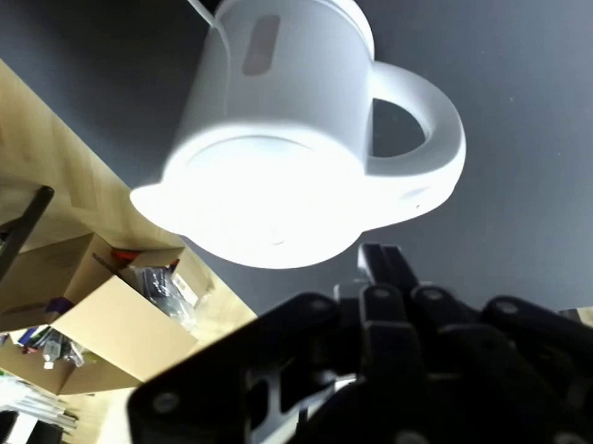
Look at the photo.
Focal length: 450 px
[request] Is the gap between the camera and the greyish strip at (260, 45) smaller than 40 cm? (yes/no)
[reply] Yes.
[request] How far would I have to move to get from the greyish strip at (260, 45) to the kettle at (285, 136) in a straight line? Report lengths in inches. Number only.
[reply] 2.9
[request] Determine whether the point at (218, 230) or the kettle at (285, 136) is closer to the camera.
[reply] kettle at (285, 136)
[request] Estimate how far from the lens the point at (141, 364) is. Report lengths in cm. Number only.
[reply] 179.9
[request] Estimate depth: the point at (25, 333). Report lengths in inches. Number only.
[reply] 67.0
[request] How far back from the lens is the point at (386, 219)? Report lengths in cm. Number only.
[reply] 26.2
